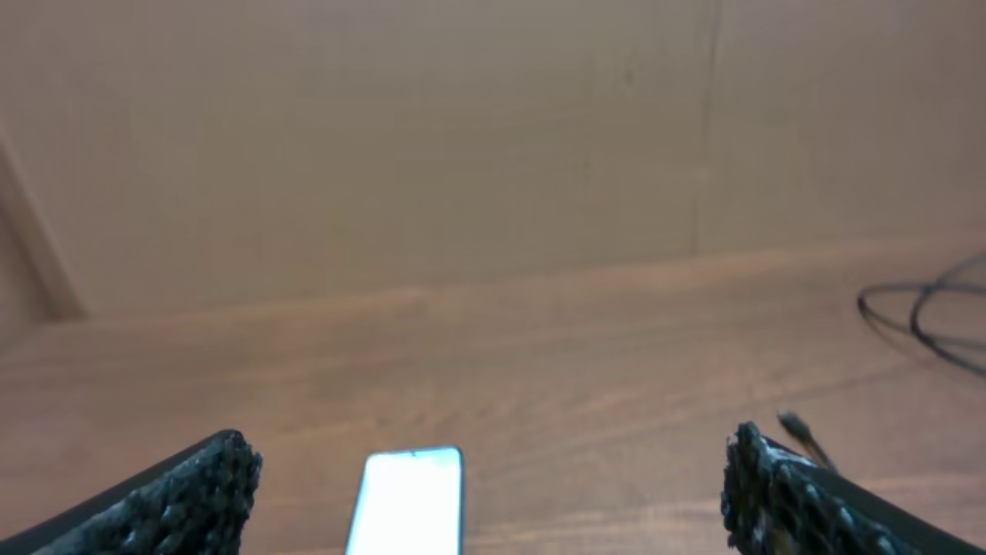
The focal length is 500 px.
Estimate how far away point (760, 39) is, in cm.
56.8
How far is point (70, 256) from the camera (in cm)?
62.2
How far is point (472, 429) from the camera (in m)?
0.42
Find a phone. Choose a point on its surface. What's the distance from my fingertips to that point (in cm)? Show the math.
Where the fingertips would meet: pixel (489, 455), depth ≈ 9.5 cm
Phone: pixel (409, 501), depth ≈ 35.0 cm
Ahead = object depth − fingertip depth = 35.0 − 9.5 = 25.5 cm
Right of the fingertips ≈ -5.9 cm
Down from the fingertips ≈ 12.3 cm
Distance = √(ahead² + right² + down²) = √(25.5² + (-5.9)² + 12.3²) = 28.9 cm
